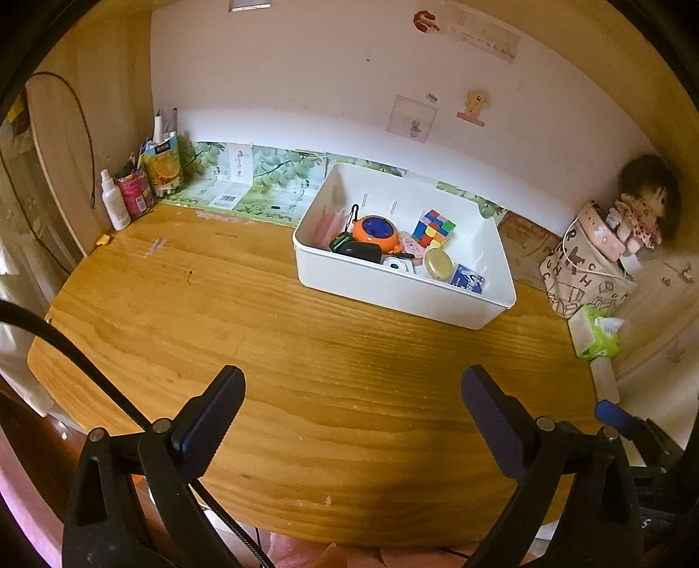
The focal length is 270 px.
(1) How far does point (289,168) lie from the point of view of this shot?
Solution: Approx. 18.8 in.
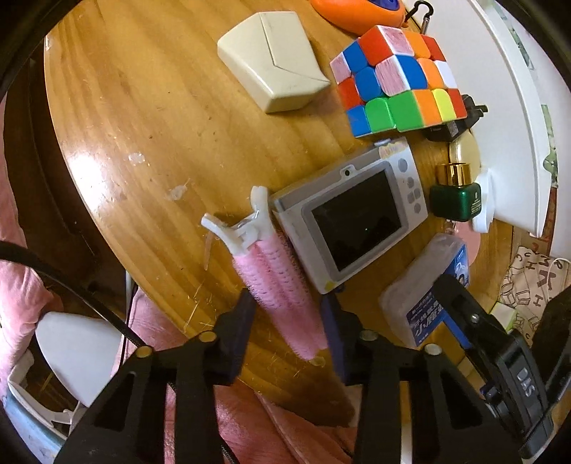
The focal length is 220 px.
(2) How far does point (252,384) lie from the point of view of this shot?
Solution: Approx. 5.6 in.
